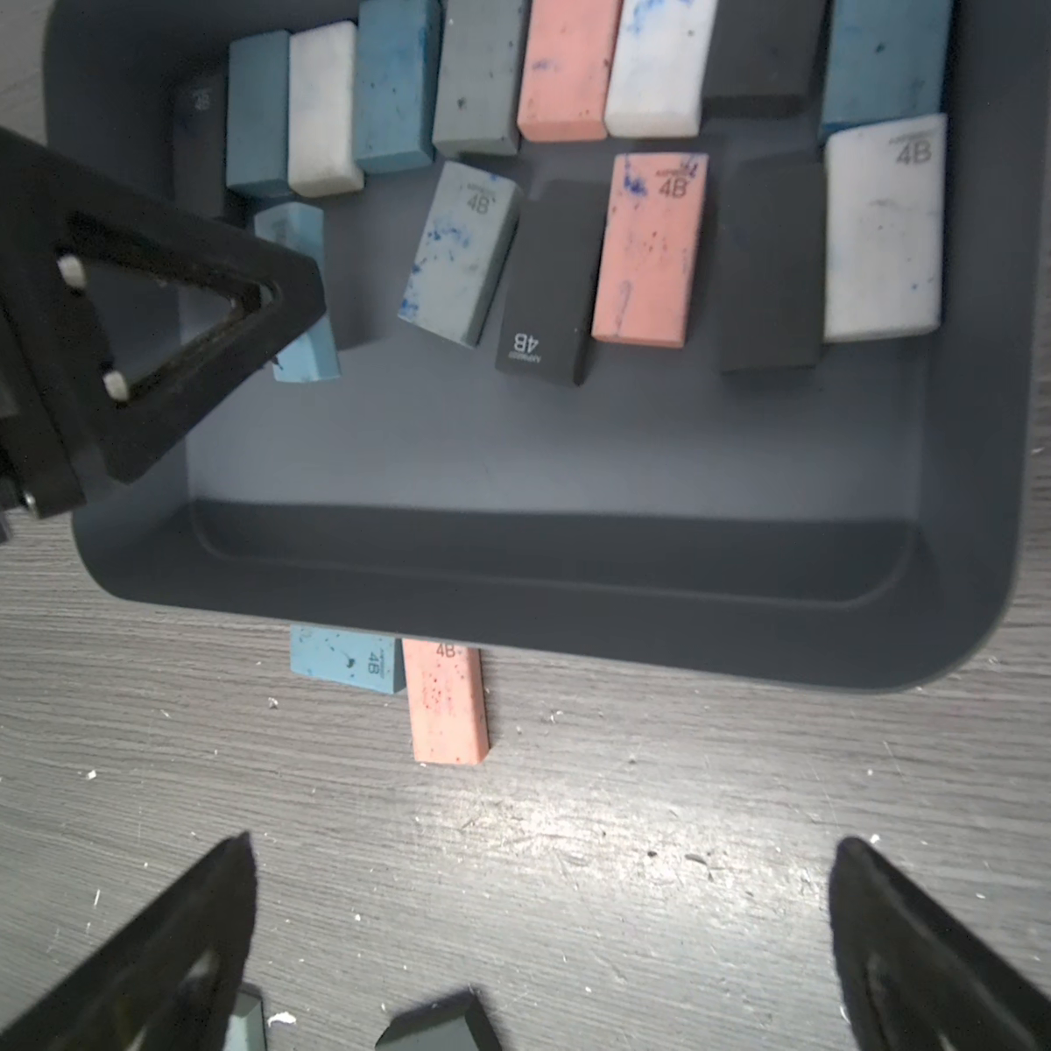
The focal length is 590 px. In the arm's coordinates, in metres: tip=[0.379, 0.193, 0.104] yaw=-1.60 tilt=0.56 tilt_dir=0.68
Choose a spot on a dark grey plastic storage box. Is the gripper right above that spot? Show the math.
Dark grey plastic storage box: pixel (560, 590)
Where the gripper would land: (669, 695)
Error right in the picture: about -0.033 m
Error up in the picture: about 0.028 m
Picture right, in the arm's axes = (cos(yaw), sin(yaw)) = (cos(-1.60), sin(-1.60)) = (-0.029, -1.000)
Picture up, in the arm's axes = (-sin(yaw), cos(yaw)) = (1.000, -0.029)
Move = error right * picture right + error up * picture up = -0.033 * (-0.029, -1.000) + 0.028 * (1.000, -0.029) = (0.029, 0.032) m
Target = tip + move = (0.379, 0.193) + (0.029, 0.032) = (0.408, 0.225) m
Distance to move = sqrt(0.029^2 + 0.032^2) = 0.043 m
Lined up (within 0.02 m)? 0.043 >= 0.02, so no
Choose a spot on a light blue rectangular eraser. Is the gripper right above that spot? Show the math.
Light blue rectangular eraser: pixel (309, 360)
Where the gripper would land: (669, 695)
Error right in the picture: about -0.105 m
Error up in the picture: about 0.093 m
Picture right, in the arm's axes = (cos(yaw), sin(yaw)) = (cos(-1.60), sin(-1.60)) = (-0.029, -1.000)
Picture up, in the arm's axes = (-sin(yaw), cos(yaw)) = (1.000, -0.029)
Move = error right * picture right + error up * picture up = -0.105 * (-0.029, -1.000) + 0.093 * (1.000, -0.029) = (0.096, 0.102) m
Target = tip + move = (0.379, 0.193) + (0.096, 0.102) = (0.475, 0.295) m
Distance to move = sqrt(0.096^2 + 0.102^2) = 0.140 m
Lined up (within 0.02 m)? 0.140 >= 0.02, so no
